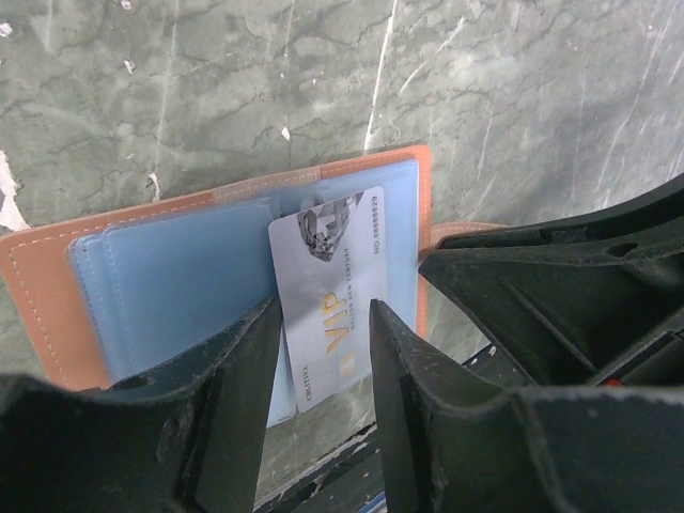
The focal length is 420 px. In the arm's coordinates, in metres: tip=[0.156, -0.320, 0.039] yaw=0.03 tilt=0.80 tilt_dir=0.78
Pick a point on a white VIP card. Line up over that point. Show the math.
White VIP card: pixel (328, 246)
Where the gripper would land: (317, 295)
Gap right in the image ≈ 0.006 m
Gap up in the image ≈ 0.019 m
Image right, in the arm's axes = (cos(yaw), sin(yaw)) = (cos(0.03), sin(0.03)) = (1.000, 0.030)
Image up, in the arm's axes = (-sin(yaw), cos(yaw)) = (-0.030, 1.000)
Move = gap right · image right + gap up · image up = 0.006 · (1.000, 0.030) + 0.019 · (-0.030, 1.000) = (0.005, 0.019) m
New position = tip + move = (0.156, -0.320) + (0.005, 0.019) = (0.161, -0.301) m
Distance to move = √(0.005² + 0.019²) = 0.01965 m
Lined up before the move (within 0.02 m)? 0.01965 < 0.02, so yes
